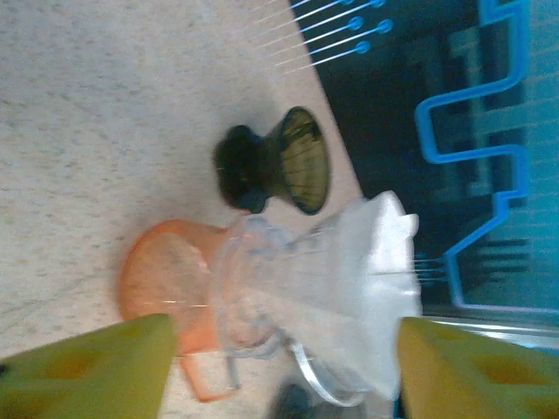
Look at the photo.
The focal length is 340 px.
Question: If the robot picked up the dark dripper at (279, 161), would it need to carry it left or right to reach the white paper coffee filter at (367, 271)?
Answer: right

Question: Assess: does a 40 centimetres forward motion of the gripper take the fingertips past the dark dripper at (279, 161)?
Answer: Yes

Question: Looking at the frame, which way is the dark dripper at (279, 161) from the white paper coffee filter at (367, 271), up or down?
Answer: up

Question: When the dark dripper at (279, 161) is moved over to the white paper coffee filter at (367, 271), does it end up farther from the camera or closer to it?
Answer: closer

